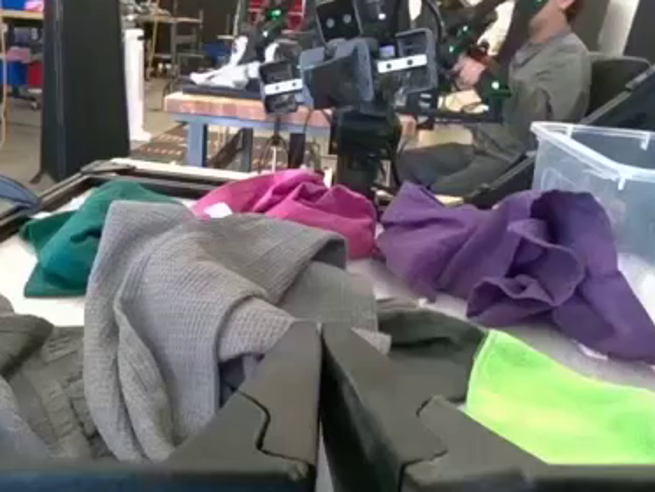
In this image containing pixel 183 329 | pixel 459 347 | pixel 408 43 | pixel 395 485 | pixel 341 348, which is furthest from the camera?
pixel 408 43

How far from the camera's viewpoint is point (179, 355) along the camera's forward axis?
0.305 metres

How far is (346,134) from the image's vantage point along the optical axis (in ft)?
2.255

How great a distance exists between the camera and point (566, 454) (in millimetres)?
349

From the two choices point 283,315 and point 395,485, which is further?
point 283,315

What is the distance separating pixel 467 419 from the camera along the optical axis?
6.9 cm

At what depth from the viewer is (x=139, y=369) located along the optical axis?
0.299 metres

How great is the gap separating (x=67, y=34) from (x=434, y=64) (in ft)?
10.834

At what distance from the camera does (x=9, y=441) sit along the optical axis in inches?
10.99

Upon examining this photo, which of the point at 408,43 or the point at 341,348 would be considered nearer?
the point at 341,348

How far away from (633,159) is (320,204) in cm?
38.1

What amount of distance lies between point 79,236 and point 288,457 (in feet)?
1.632

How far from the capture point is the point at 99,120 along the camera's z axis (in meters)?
3.445

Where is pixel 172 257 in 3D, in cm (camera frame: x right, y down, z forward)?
(-9.9, 0.7, 35.6)

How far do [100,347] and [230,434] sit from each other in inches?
11.47

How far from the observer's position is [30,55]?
4.800 meters

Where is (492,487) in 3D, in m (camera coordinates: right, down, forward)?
(0.012, 0.018, 0.044)

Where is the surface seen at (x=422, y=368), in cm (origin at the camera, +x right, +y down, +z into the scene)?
(7.0, 9.2, 43.8)

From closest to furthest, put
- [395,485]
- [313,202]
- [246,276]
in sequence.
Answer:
1. [395,485]
2. [246,276]
3. [313,202]

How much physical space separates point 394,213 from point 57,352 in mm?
387

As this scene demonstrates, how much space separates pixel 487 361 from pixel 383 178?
1.250 ft

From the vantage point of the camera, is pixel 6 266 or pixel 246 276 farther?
pixel 6 266

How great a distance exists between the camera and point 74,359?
0.368 metres
